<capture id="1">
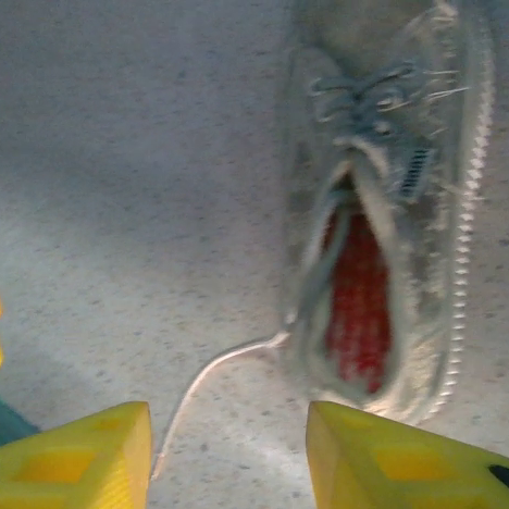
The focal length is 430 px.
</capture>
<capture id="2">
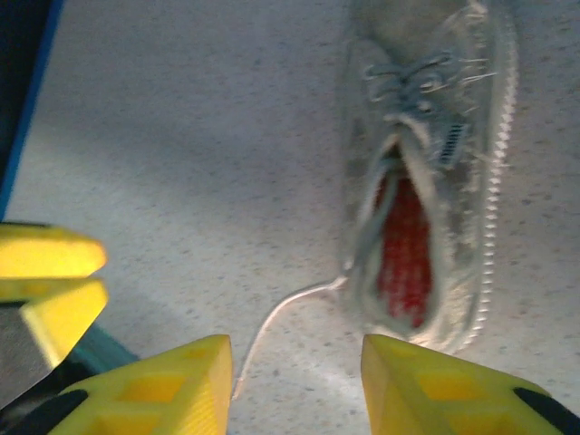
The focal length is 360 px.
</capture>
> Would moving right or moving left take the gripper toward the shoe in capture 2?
right
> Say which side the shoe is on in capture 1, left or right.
right
